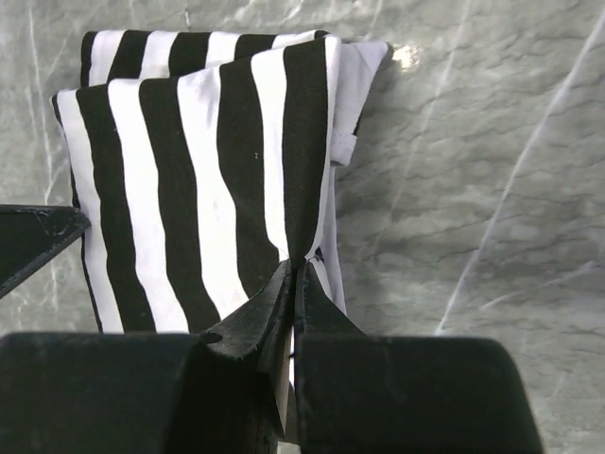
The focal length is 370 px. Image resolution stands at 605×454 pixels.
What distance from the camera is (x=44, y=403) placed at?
3.0 centimetres

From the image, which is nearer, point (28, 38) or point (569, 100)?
point (569, 100)

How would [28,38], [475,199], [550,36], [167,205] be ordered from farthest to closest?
1. [28,38]
2. [167,205]
3. [475,199]
4. [550,36]

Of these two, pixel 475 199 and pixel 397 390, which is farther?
pixel 475 199

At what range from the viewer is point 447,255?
16.4 cm

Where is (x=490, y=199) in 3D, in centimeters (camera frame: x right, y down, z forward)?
(7.3, -1.1, 15.0)

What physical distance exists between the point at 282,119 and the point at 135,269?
0.409 ft

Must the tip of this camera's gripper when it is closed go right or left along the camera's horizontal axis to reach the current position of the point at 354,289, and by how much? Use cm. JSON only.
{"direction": "right", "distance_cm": 2.8}

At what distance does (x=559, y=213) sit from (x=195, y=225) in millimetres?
157

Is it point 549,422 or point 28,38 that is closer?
point 549,422

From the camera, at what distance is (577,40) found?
124 mm

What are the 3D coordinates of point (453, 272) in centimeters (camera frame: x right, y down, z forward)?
(6.4, 2.1, 16.6)

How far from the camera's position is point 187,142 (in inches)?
6.60

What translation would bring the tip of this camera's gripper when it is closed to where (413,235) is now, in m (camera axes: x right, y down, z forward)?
(0.052, -0.014, 0.019)

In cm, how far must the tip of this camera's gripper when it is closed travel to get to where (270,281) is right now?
3.2

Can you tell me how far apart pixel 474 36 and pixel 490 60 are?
0.01 meters

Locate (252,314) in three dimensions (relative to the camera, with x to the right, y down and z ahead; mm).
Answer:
(-14, 22, 91)

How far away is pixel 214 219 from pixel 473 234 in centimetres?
11.6

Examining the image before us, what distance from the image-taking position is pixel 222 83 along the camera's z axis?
153 millimetres

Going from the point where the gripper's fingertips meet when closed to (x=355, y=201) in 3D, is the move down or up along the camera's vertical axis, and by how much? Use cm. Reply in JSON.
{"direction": "up", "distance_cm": 2.9}

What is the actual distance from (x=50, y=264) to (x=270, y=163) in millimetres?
259

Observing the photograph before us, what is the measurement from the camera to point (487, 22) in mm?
133

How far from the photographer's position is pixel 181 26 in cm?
18.6

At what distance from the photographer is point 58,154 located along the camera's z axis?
25.7cm

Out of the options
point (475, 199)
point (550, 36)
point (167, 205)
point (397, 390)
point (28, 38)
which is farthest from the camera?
point (28, 38)

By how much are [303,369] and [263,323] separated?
54 millimetres

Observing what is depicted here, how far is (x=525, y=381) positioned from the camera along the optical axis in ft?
0.55
